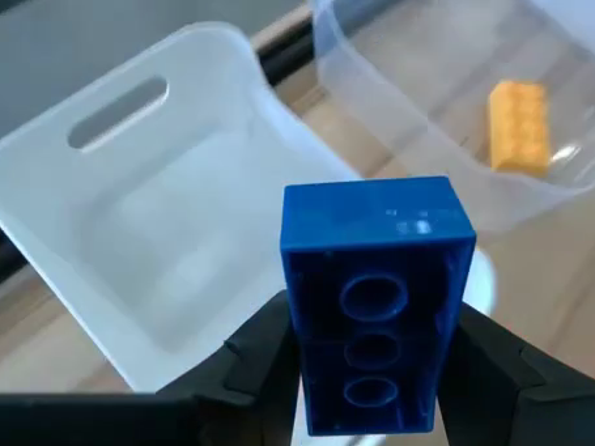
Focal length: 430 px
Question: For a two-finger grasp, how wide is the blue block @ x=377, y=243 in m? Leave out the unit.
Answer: 0.031

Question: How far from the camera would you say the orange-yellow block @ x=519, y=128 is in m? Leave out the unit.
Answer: 0.277

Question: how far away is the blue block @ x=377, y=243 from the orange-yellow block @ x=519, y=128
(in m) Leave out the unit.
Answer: 0.251

